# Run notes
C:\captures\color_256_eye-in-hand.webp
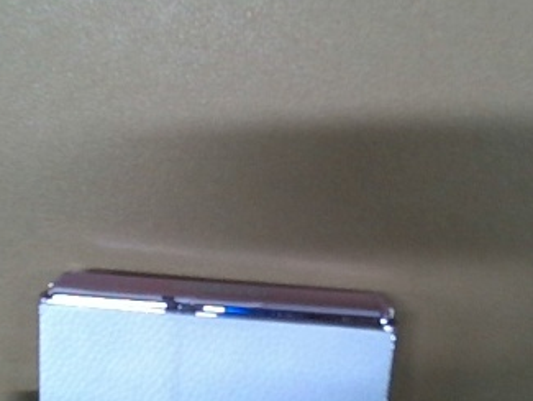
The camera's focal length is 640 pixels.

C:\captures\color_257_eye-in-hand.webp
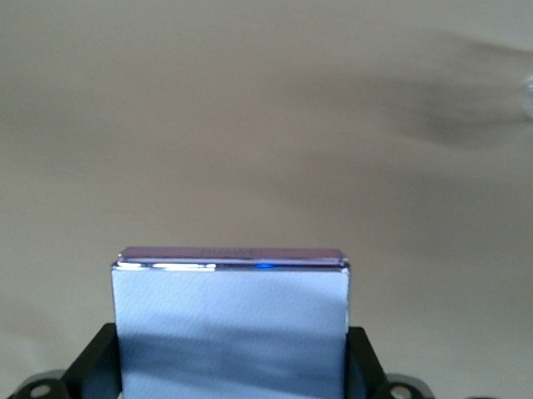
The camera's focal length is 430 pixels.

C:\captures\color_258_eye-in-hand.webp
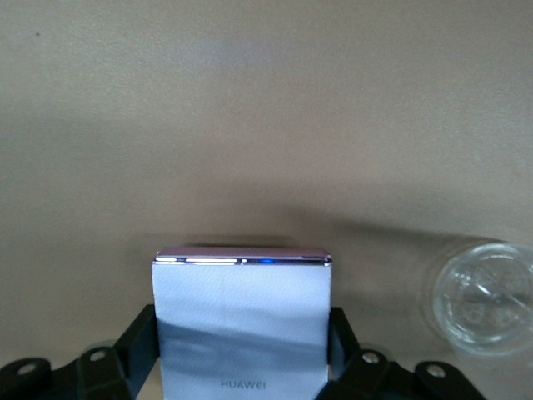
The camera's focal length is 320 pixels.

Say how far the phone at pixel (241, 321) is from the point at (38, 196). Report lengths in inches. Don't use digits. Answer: Five inches.
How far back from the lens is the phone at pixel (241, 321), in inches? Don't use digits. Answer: Five inches.
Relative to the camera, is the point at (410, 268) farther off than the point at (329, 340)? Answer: Yes.
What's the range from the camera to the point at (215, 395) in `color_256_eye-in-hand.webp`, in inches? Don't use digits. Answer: Five inches.
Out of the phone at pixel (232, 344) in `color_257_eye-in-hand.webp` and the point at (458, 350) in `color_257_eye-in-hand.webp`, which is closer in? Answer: The phone at pixel (232, 344) in `color_257_eye-in-hand.webp`.
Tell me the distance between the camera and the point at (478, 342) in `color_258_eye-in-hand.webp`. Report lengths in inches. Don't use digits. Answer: Seven inches.
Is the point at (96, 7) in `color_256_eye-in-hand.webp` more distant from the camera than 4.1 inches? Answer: Yes.
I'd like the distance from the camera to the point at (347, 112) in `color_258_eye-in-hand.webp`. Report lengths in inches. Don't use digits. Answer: Six inches.
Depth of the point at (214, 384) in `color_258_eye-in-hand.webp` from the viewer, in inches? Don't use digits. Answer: Six inches.
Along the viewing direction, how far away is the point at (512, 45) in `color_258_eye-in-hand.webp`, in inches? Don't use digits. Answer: Six inches.
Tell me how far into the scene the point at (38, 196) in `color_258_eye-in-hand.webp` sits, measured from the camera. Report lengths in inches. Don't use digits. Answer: Six inches.
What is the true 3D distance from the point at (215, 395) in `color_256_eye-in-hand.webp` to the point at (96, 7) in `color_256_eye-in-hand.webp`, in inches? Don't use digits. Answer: Three inches.
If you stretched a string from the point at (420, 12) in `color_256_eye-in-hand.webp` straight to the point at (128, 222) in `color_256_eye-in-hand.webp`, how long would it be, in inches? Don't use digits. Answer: Three inches.
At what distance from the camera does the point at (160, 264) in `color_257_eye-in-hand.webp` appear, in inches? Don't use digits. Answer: Five inches.
